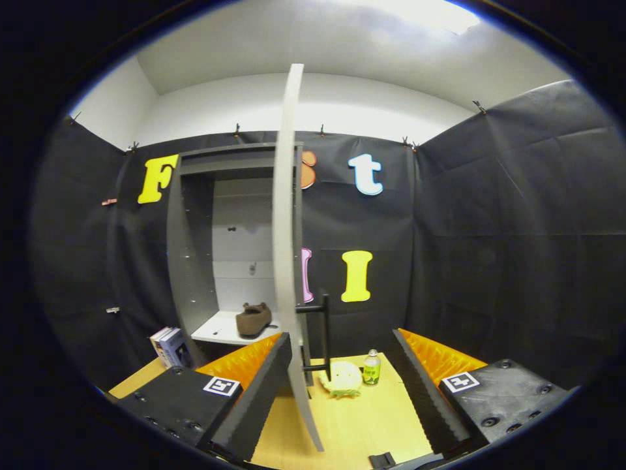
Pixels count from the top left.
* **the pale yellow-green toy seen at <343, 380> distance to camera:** 0.57 meters
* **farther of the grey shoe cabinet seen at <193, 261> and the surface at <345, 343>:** the surface at <345, 343>
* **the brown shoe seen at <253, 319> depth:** 0.58 meters
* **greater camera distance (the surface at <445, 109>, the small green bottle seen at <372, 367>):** the surface at <445, 109>
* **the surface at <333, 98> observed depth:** 1.13 meters
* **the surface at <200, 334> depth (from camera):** 0.53 meters
